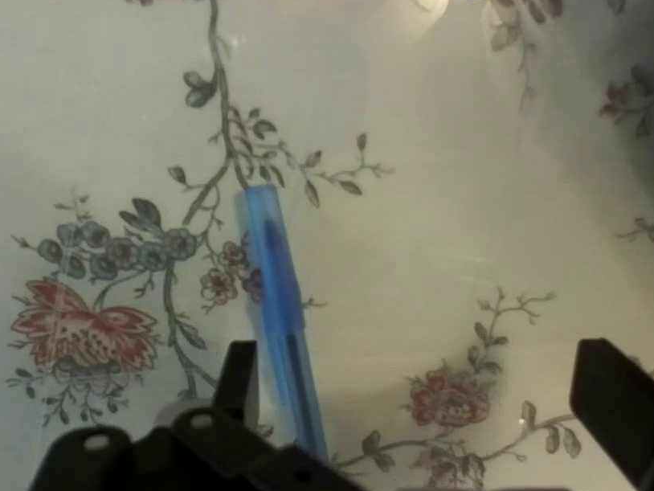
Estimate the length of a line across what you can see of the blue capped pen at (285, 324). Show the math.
Real span: about 1.2 cm
Edges: (264, 328), (303, 321)
Span in the image = sqrt((303 - 264)^2 + (328 - 321)^2) = 40 px
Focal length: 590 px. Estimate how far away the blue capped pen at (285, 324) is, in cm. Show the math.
Distance = focal length * real span / span in the image = 590 * 1.2 / 40 = 17.7 cm
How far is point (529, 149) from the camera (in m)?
0.169
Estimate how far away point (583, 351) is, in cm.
15.6
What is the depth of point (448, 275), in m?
0.176
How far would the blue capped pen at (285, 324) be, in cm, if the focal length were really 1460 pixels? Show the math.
Distance = focal length * real span / span in the image = 1460 * 1.2 / 40 = 43.8 cm
